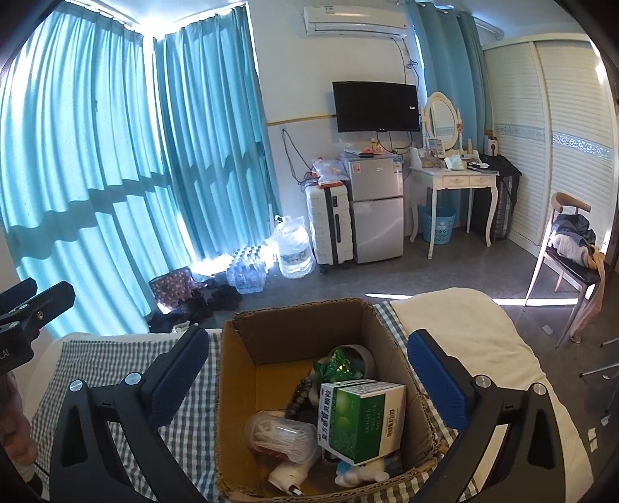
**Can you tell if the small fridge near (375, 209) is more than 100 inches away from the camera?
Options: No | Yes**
No

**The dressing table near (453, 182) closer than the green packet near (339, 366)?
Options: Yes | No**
No

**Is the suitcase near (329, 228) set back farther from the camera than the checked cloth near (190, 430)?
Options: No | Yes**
Yes

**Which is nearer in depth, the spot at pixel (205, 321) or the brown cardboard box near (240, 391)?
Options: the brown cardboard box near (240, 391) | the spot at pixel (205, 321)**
the brown cardboard box near (240, 391)

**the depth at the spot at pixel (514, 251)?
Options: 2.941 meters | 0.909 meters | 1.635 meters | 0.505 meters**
1.635 meters

